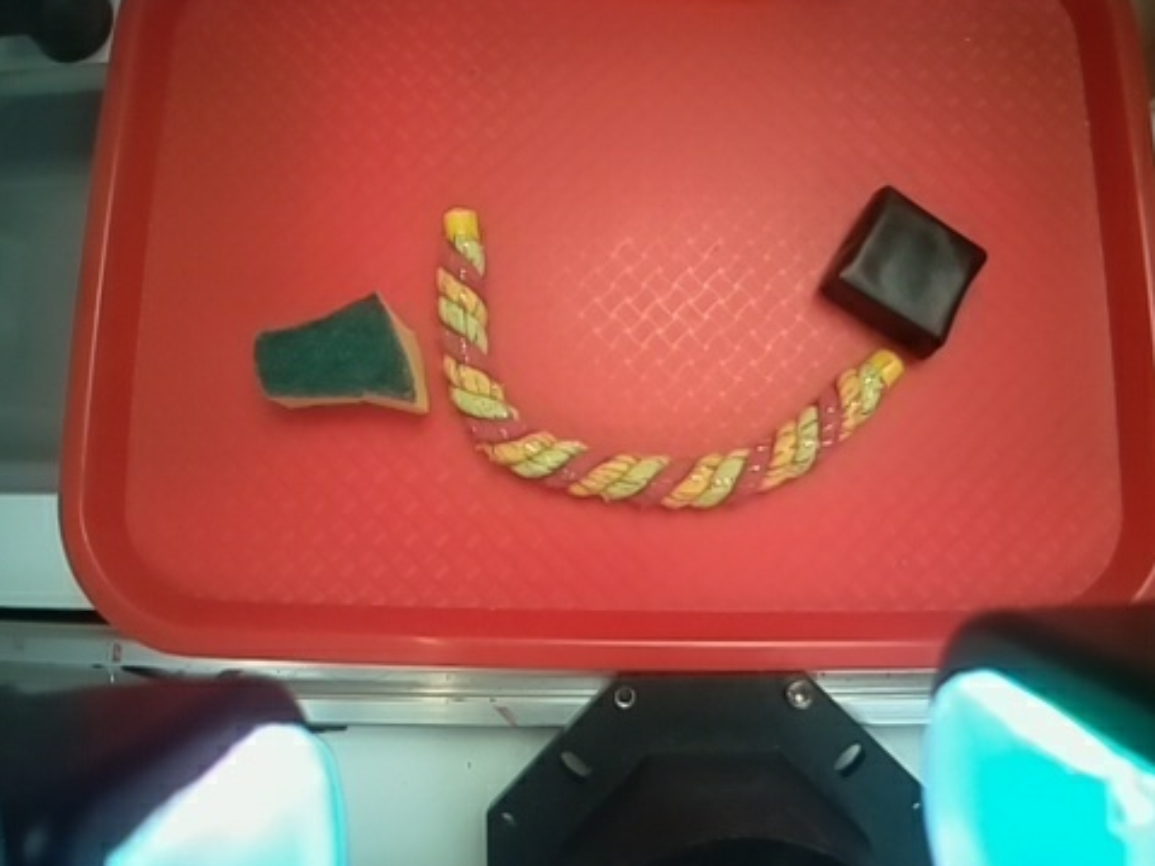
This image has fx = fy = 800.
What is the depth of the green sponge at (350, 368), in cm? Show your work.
True size ≈ 5.2 cm
Edge pixels: (266, 397), (415, 347)
Size in the image = √((415 − 266)² + (397 − 347)²) = 157 px
Distance from the camera = focal length × true size ÷ size in the image = 800 × 5.2 ÷ 157 = 26.5 cm
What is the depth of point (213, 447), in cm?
28.5
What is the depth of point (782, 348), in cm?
29.6
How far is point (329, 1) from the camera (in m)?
0.31
